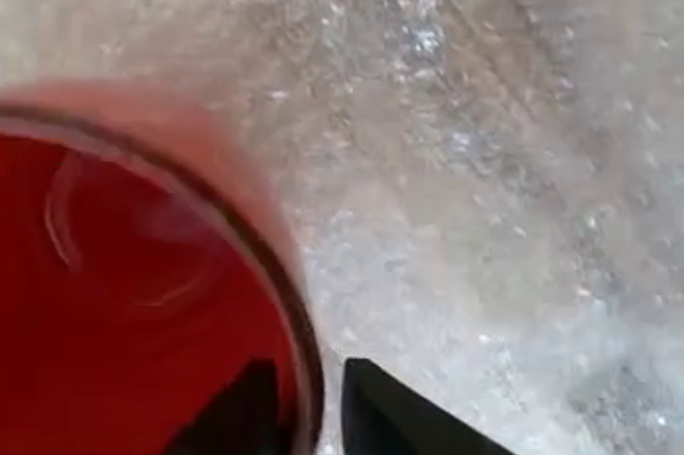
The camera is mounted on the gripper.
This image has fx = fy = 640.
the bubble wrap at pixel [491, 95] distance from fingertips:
11 centimetres
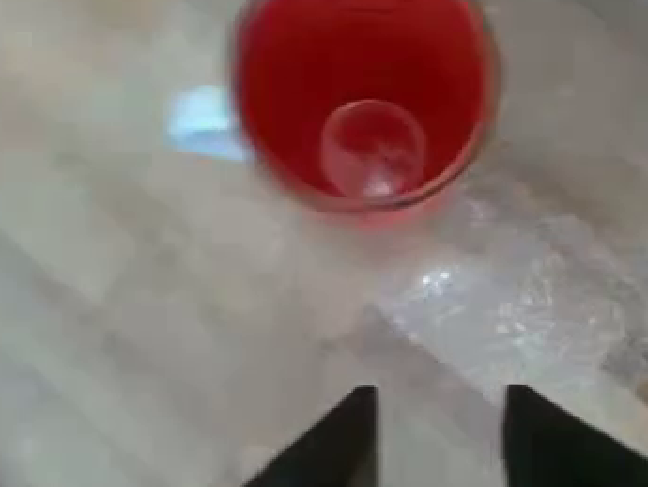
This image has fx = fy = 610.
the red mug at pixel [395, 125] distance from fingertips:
21 centimetres
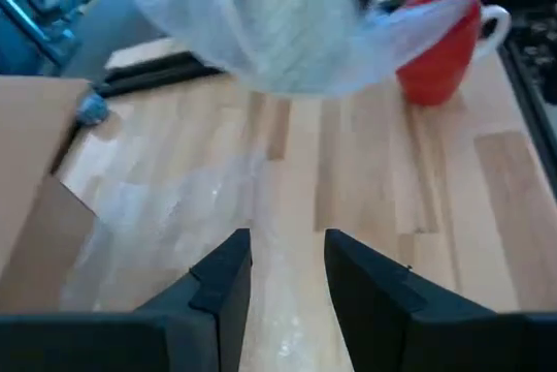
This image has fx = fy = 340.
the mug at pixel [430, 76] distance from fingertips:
35 centimetres
